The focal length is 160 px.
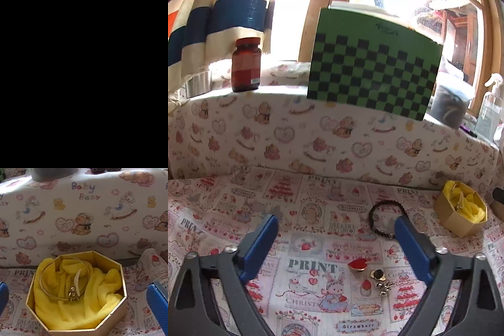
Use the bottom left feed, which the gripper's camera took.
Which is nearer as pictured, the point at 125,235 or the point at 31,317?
the point at 31,317

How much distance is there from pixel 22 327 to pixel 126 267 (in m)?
0.19

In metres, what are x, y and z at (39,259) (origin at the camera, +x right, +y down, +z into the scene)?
(-0.080, 0.014, 0.285)

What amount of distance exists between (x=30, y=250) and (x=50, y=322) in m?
0.14

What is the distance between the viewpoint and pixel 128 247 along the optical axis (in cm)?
26.4

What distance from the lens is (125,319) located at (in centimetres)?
18.7

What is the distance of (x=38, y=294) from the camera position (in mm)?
200

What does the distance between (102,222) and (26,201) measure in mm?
115

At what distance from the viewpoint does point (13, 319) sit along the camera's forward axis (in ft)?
0.67

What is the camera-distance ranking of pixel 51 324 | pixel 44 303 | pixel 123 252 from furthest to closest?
pixel 123 252 → pixel 44 303 → pixel 51 324

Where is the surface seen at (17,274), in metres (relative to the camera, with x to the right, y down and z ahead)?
(-0.121, 0.044, 0.282)

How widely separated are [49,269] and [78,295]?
52 millimetres

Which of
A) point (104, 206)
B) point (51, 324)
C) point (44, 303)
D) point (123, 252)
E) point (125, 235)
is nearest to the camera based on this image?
point (51, 324)

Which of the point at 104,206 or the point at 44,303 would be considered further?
the point at 104,206

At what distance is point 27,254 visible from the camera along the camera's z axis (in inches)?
10.97

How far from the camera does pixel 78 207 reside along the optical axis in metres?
0.22

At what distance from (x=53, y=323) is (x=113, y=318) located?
65 millimetres

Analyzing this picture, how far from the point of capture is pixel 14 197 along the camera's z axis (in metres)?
0.21

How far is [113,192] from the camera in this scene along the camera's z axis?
7.99 inches

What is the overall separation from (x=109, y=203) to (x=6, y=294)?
17.1cm

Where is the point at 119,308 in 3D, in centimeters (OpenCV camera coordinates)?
(3.7, 6.0, 16.4)

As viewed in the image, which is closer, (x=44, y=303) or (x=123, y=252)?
(x=44, y=303)

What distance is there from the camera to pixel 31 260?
0.29 metres
